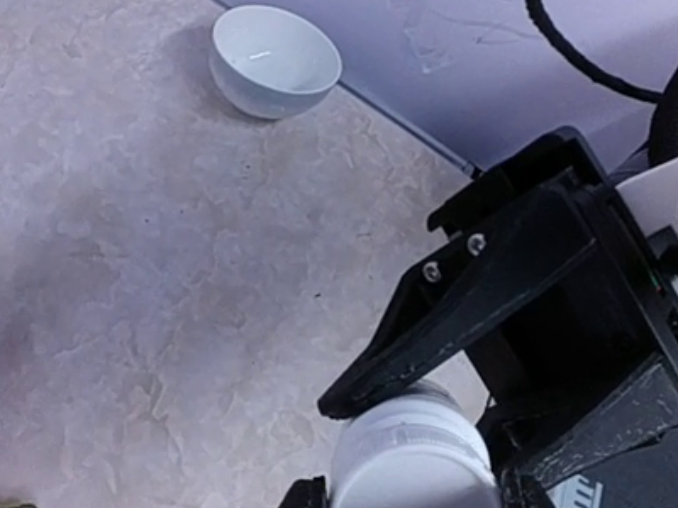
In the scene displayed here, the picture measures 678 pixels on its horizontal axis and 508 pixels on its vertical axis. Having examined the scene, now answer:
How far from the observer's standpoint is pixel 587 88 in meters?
0.58

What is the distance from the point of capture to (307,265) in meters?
0.47

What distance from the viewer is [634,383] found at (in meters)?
0.13

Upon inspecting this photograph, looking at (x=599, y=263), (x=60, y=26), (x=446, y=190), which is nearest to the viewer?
(x=599, y=263)

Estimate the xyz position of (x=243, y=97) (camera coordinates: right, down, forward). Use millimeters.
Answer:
(-81, -129, 485)

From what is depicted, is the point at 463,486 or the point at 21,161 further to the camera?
the point at 21,161

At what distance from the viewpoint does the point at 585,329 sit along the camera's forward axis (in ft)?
0.51

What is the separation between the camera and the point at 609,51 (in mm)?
540

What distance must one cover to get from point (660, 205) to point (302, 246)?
0.34 meters

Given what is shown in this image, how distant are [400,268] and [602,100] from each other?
29.5cm

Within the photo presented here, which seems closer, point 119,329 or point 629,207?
point 629,207

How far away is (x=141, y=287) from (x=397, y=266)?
0.21m

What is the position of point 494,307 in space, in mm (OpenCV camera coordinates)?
(35, 12, 132)

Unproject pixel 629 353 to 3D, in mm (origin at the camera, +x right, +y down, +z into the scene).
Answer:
(77, 28, 146)

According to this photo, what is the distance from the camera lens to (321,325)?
0.44m

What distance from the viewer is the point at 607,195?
156 mm

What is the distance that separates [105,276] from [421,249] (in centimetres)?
27.0

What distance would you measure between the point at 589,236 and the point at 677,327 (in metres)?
0.05

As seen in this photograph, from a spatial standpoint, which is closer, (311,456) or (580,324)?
(580,324)

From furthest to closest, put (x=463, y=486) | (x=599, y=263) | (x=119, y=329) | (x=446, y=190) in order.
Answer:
(x=446, y=190) → (x=119, y=329) → (x=599, y=263) → (x=463, y=486)

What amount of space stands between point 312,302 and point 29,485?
242mm

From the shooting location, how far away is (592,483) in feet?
1.49

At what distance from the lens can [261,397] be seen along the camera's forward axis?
15.48 inches
